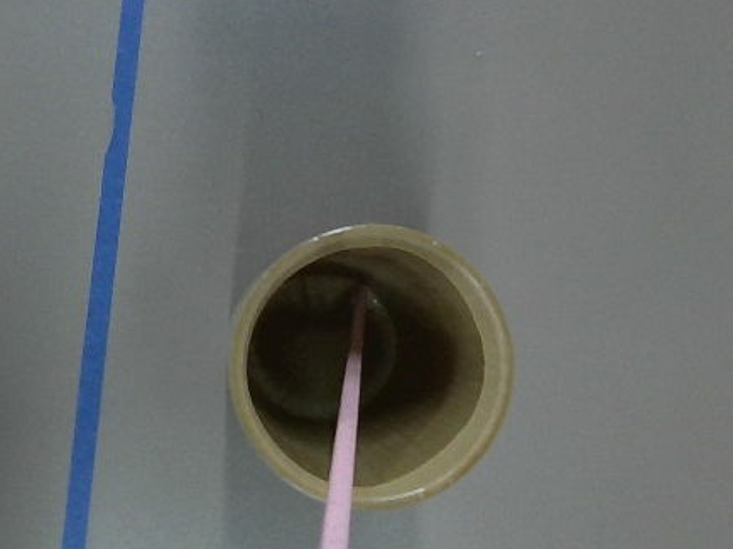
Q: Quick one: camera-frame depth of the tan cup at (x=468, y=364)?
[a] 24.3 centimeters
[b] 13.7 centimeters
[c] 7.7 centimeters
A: [a]
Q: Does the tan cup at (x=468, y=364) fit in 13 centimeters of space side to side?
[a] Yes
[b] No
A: [a]
